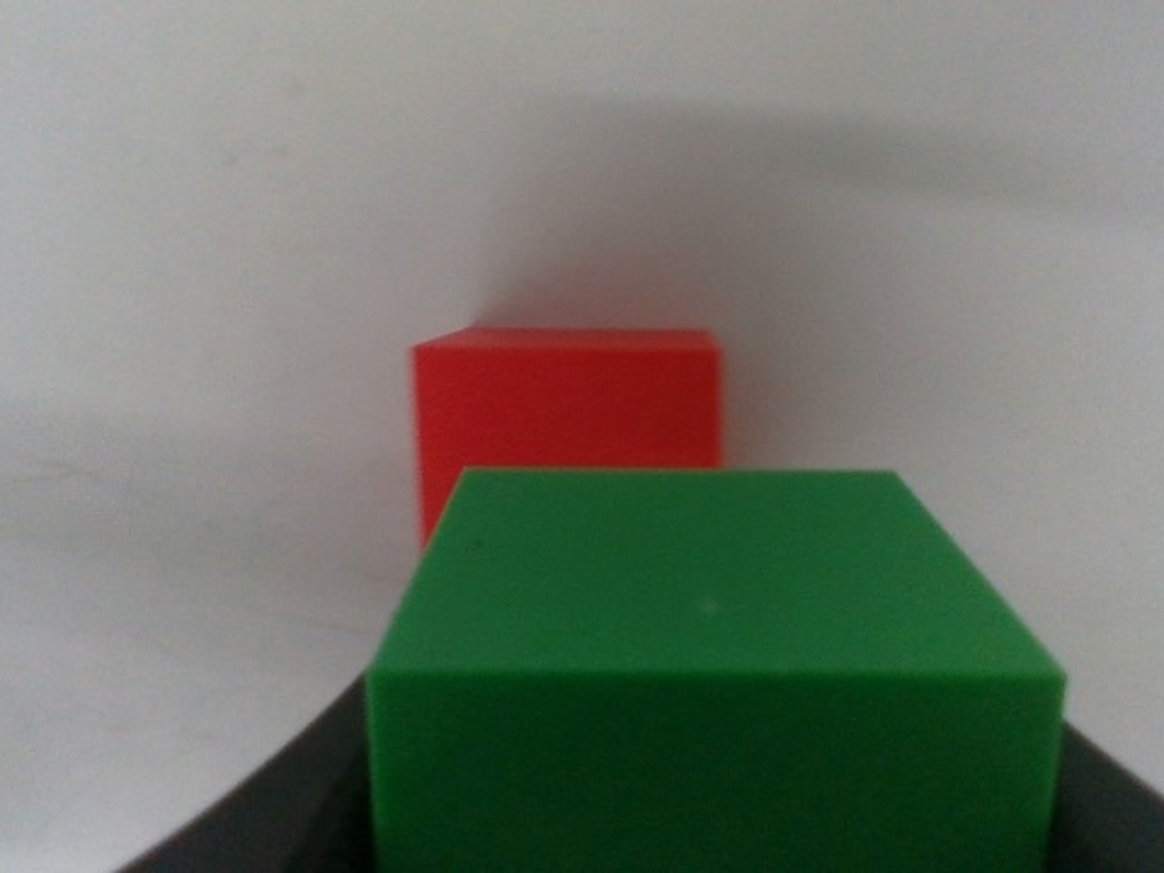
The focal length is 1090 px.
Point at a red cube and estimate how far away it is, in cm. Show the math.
Pixel: (568, 413)
Opposite edges: (416, 440), (723, 426)
Size in pixels = sqrt((723 - 416)^2 + (440 - 426)^2) = 307 px
Actual size: about 5.1 cm
Depth = focal length * actual size / size in pixels = 1090 * 5.1 / 307 = 18.1 cm
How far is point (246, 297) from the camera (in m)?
0.22
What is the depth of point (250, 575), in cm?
22.9
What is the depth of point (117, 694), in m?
0.23
